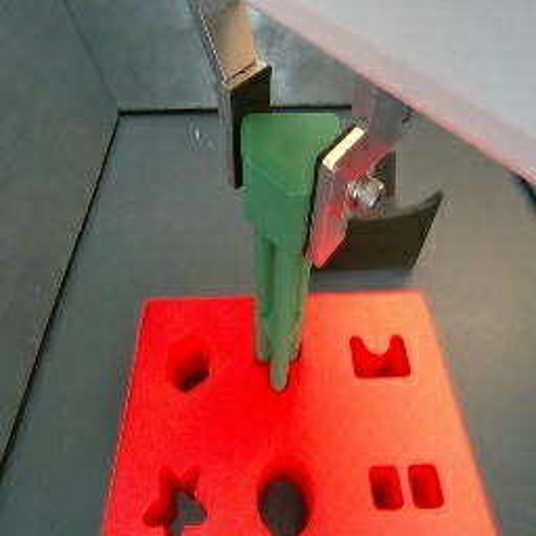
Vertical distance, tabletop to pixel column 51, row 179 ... 47 millimetres
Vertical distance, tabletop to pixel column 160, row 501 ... 44 millimetres
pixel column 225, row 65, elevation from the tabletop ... 210 millimetres
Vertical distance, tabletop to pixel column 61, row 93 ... 70 millimetres
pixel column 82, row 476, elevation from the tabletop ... 0 millimetres
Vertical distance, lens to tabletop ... 269 millimetres
